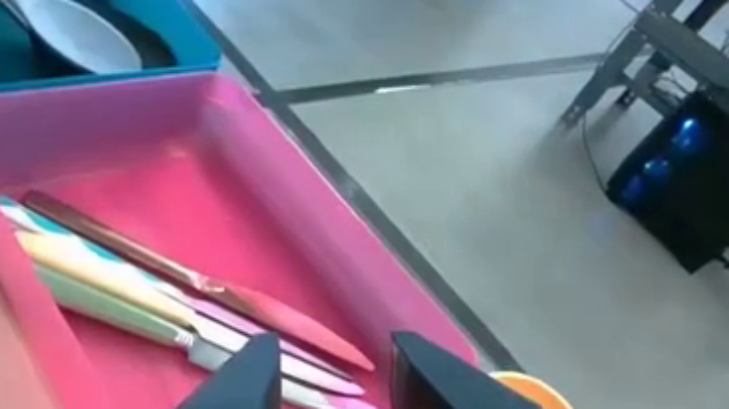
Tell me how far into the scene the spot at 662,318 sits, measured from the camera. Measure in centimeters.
227.3 cm
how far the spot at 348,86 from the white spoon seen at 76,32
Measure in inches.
80.0 in
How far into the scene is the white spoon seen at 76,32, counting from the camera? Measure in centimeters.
43.2 cm
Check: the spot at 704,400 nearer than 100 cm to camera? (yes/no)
no
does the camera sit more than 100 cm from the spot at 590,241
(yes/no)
yes
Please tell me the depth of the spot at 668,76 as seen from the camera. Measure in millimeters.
2917 mm
